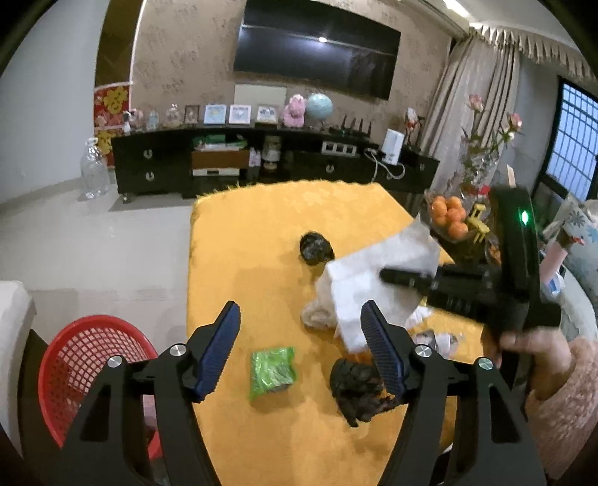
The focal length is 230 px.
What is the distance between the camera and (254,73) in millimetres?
1256

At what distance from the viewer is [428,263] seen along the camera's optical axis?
201mm

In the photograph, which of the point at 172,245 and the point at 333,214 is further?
the point at 172,245

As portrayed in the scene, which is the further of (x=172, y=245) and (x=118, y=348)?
(x=172, y=245)

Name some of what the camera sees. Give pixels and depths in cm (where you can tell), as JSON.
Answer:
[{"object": "green wrapper", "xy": [270, 370], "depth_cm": 21.1}, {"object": "red basket", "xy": [89, 358]}, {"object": "yellow table", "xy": [261, 223], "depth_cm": 45.6}, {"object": "dark TV cabinet", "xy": [261, 165], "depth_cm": 152.7}]

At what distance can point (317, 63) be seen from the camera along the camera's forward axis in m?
1.228

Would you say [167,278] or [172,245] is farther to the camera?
[172,245]

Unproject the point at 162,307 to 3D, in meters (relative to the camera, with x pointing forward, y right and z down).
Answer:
(0.675, -0.471, 0.202)

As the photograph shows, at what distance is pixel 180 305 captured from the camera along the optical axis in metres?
0.701

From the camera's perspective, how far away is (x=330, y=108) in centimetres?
127.8

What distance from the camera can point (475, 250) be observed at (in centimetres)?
60.5

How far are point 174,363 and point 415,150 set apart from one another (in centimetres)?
204.9

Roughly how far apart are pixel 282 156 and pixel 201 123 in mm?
569

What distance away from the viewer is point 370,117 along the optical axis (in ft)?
5.547

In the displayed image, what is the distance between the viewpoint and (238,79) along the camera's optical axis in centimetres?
125.1

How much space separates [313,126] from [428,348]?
156.4 cm

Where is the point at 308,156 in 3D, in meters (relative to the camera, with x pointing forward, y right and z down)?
(1.288, 0.052, -0.545)

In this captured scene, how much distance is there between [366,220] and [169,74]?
163.0 centimetres
